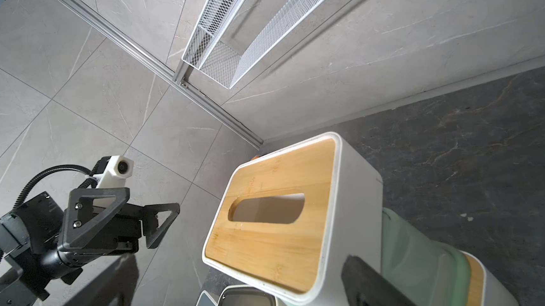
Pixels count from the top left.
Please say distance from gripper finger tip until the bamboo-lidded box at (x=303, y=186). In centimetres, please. roughly 9.8 centimeters
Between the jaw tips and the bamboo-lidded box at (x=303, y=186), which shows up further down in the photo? the jaw tips
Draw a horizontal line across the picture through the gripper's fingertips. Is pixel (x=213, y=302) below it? yes
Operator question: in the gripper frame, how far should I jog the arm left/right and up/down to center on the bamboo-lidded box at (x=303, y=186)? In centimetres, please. right by 4.9 centimeters, then down by 2.1 centimeters
